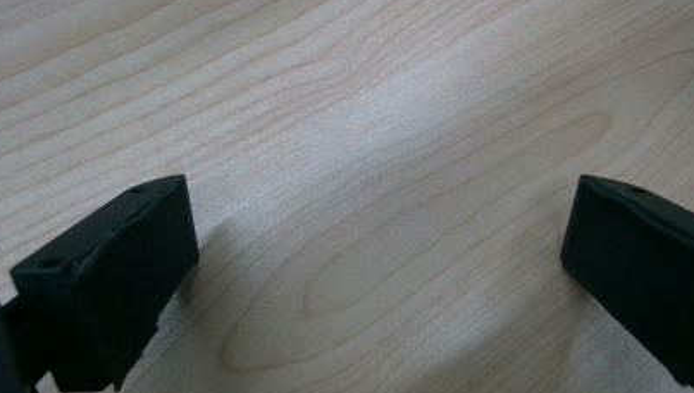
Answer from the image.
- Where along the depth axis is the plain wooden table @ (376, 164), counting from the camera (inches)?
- Measured from the camera, the plain wooden table @ (376, 164) is 4.1 in away.
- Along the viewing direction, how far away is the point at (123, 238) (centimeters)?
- The point at (123, 238) appears at a camera distance of 6.1 cm.
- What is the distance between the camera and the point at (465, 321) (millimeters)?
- The camera is separated from the point at (465, 321) by 89 mm.
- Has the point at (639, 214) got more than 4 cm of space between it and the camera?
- Yep
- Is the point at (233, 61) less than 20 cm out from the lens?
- Yep
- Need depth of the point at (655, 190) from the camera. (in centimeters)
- The camera sees the point at (655, 190) at a depth of 10.2 cm.
